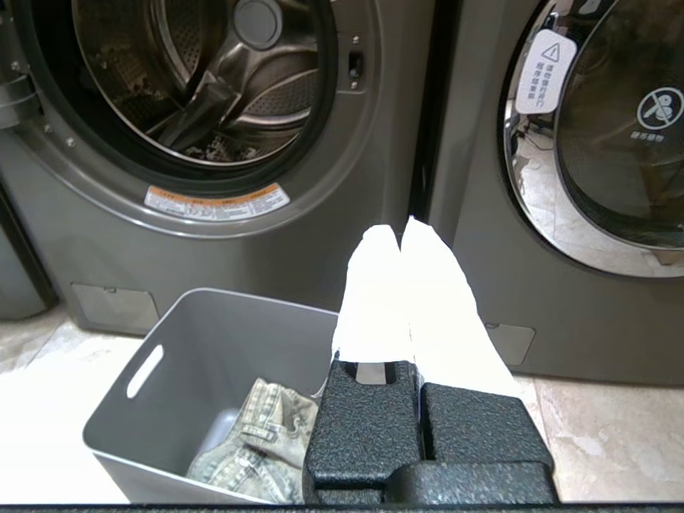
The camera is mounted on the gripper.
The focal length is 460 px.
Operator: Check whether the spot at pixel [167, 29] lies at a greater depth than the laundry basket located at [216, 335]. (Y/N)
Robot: Y
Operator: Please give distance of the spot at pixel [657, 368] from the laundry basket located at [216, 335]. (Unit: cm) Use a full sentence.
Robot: A straight line from the spot at pixel [657, 368] to the laundry basket located at [216, 335] would be 82.8 cm long.
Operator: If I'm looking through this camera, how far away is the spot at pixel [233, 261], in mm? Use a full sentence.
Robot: Seen from the camera, the spot at pixel [233, 261] lies at a depth of 826 mm.
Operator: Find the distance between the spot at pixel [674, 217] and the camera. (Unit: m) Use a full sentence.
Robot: From the viewpoint of this photo, the spot at pixel [674, 217] is 0.668 m away.
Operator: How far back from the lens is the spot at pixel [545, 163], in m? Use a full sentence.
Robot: In camera coordinates, the spot at pixel [545, 163] has a depth of 0.624 m.
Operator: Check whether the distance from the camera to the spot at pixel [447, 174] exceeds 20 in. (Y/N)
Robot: Y
